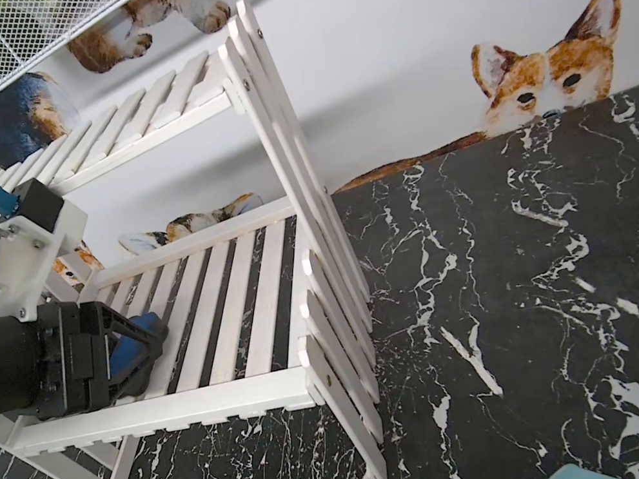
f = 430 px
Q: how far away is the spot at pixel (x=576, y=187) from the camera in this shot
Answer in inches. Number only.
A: 19.1
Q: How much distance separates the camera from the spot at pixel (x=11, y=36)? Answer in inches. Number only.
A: 17.3
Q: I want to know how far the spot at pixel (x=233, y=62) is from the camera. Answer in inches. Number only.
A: 10.4
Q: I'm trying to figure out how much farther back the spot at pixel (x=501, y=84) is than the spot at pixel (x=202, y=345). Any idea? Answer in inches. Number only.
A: 10.2
